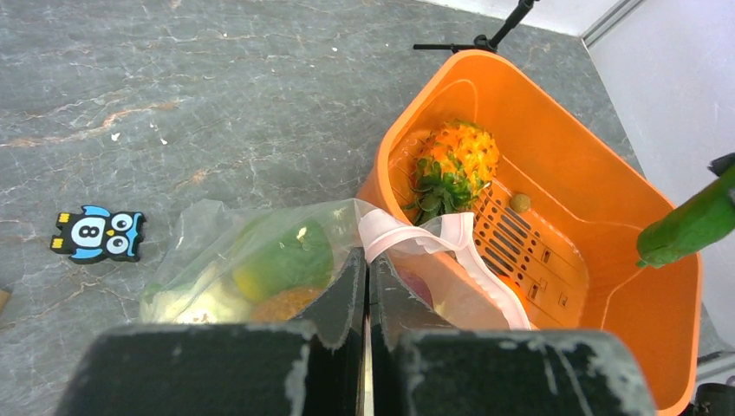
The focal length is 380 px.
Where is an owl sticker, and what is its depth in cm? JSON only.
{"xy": [100, 236], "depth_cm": 35.1}
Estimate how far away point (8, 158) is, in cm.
36.3
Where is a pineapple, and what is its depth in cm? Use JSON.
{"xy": [460, 155], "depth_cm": 42.9}
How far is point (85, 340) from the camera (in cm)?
33.3
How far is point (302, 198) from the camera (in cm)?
45.9
